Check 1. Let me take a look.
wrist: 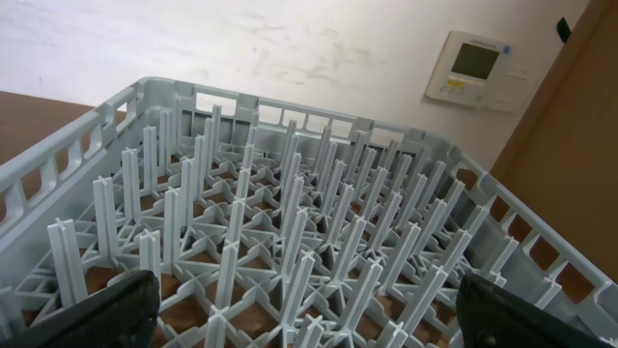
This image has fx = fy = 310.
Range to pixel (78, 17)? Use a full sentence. Measured from the camera, pixel (78, 17) is 49.5 cm away.
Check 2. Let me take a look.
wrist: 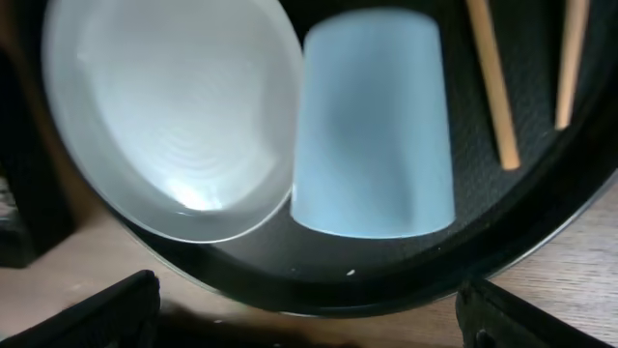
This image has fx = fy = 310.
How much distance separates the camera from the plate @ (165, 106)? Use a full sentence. The plate @ (165, 106) is at a depth of 21.6 cm.
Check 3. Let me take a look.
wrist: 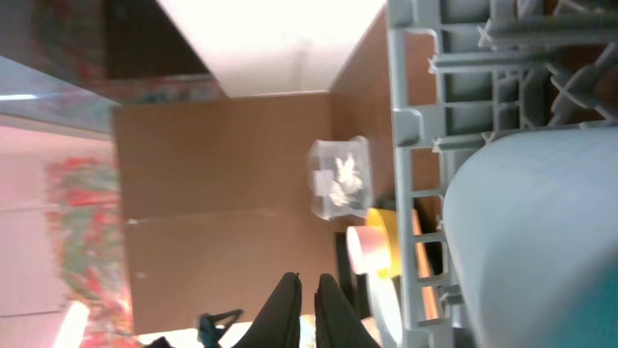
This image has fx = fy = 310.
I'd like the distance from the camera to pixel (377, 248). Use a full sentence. Pixel (377, 248) appears at a camera distance of 47.3 cm.
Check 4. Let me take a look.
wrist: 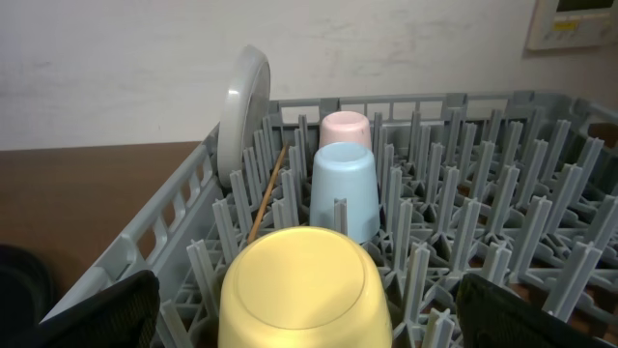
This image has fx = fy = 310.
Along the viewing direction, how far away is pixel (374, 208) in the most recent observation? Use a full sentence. The distance between the camera and pixel (374, 208) in the most recent observation comes out to 31.1 cm.
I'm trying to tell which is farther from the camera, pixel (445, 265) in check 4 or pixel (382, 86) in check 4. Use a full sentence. Between pixel (445, 265) in check 4 and pixel (382, 86) in check 4, the more distant from the lens is pixel (382, 86) in check 4.
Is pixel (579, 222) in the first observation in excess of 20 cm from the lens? Yep
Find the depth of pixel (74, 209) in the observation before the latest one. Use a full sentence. Pixel (74, 209) in the observation before the latest one lies at roughly 244.6 cm from the camera.
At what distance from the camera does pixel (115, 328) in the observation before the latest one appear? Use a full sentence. The estimated depth of pixel (115, 328) in the observation before the latest one from the camera is 247.1 cm.
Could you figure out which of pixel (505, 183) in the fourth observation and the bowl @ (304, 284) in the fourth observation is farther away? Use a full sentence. Of pixel (505, 183) in the fourth observation and the bowl @ (304, 284) in the fourth observation, the one with the larger depth is pixel (505, 183) in the fourth observation.
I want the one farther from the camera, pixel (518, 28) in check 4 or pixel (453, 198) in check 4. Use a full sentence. Of pixel (518, 28) in check 4 and pixel (453, 198) in check 4, the one with the larger depth is pixel (518, 28) in check 4.
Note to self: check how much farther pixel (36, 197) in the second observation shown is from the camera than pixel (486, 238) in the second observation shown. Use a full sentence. Pixel (36, 197) in the second observation shown is more remote from the camera than pixel (486, 238) in the second observation shown by 7.9 cm.
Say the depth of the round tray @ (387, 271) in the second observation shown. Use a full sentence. Seen from the camera, the round tray @ (387, 271) in the second observation shown lies at a depth of 20.7 cm.
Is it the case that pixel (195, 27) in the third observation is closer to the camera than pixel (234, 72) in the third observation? Yep
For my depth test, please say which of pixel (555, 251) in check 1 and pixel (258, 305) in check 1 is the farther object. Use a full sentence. When pixel (555, 251) in check 1 and pixel (258, 305) in check 1 are compared by camera distance, the farther is pixel (555, 251) in check 1.
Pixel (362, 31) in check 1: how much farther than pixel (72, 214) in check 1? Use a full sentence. Taking pixel (72, 214) in check 1 as the reference, pixel (362, 31) in check 1 is farther away by 27.3 cm.
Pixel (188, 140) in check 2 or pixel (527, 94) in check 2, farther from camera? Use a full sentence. Checking pixel (188, 140) in check 2 against pixel (527, 94) in check 2, the farther from the camera turns out to be pixel (188, 140) in check 2.
